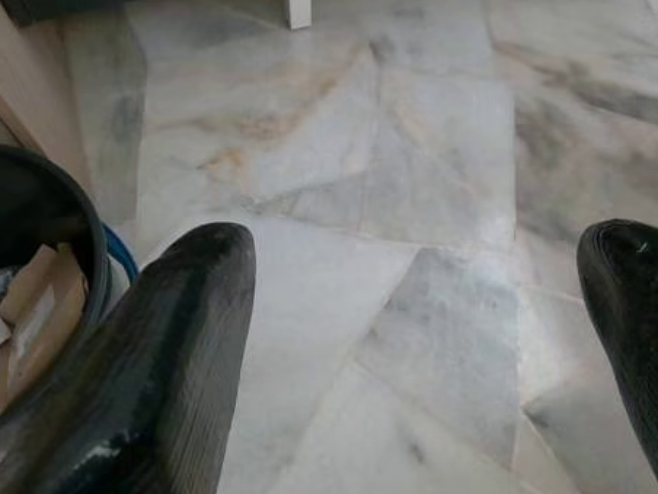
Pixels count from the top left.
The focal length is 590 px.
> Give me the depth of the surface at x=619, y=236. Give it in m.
About 0.089 metres from the camera.
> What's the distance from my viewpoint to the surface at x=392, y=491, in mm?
I'd estimate 739 millimetres.
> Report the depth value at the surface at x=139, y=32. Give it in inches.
About 39.3 inches.
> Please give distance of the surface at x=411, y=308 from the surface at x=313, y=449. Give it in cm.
About 22.7 centimetres, straight-line.
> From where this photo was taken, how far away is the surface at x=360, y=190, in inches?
The camera is 35.3 inches from the surface at x=360, y=190.
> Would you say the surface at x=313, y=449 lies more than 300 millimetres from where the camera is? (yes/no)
yes
